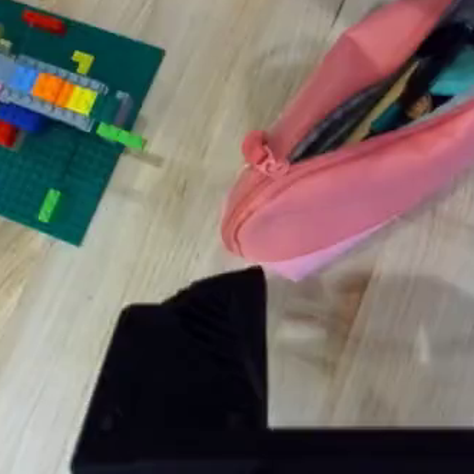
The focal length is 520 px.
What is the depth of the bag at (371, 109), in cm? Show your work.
Actual span ≈ 9.7 cm
Edges: (323, 60), (445, 183)
Apparent span = √((445 - 323)² + (183 - 60)²) = 173 px
Distance = focal length · actual span / apparent span = 520 · 9.7 / 173 = 29.2 cm
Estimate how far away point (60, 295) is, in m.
0.373
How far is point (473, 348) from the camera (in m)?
0.336
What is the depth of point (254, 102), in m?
0.379
